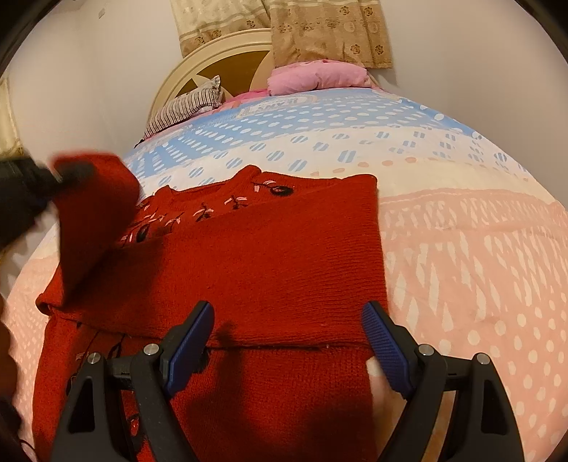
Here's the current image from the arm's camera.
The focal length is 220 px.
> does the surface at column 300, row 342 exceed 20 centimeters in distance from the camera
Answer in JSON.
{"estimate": false}
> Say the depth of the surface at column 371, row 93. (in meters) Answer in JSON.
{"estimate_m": 0.735}
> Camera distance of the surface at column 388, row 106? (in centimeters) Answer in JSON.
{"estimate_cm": 51.1}
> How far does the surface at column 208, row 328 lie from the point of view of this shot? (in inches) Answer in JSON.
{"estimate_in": 3.9}
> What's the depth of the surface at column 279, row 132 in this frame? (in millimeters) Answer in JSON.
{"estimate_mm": 438}
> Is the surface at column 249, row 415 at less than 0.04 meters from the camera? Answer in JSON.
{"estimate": false}
